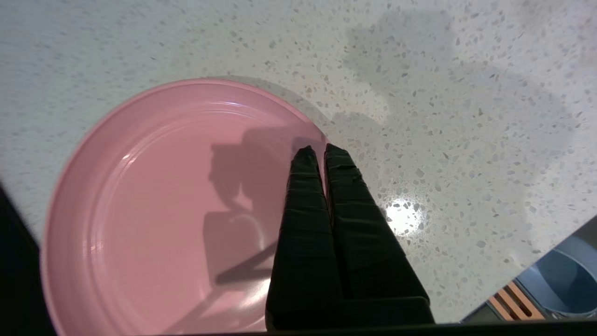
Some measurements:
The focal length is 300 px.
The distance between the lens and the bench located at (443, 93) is 20 cm.
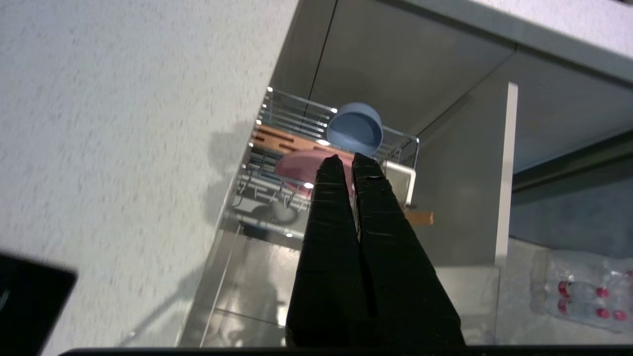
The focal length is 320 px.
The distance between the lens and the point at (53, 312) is 27 cm.
